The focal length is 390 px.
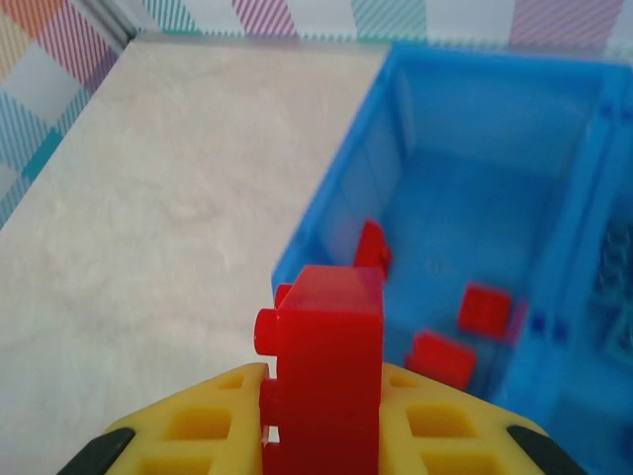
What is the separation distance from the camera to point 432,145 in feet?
1.204

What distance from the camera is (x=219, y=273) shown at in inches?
15.46

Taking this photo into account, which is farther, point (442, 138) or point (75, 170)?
point (75, 170)

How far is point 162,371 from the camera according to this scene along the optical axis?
367mm

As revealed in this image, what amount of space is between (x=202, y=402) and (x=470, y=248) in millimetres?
296

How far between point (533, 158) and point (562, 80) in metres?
0.085

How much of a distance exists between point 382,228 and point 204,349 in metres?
0.201

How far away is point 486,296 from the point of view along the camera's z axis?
285 millimetres

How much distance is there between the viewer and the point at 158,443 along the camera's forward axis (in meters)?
0.058

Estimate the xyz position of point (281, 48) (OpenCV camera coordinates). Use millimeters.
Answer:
(-40, -249, 507)

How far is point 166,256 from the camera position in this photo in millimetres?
421

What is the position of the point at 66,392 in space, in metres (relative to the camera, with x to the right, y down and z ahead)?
(-0.248, 0.155, 0.390)

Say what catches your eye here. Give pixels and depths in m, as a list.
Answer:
- red lego (331,366): 0.064 m

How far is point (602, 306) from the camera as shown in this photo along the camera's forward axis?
0.270m

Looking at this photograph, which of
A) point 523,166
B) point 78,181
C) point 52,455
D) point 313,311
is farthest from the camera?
point 78,181

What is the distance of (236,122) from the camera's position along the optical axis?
18.62 inches

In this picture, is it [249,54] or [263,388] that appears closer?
[263,388]

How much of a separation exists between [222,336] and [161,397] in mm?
78
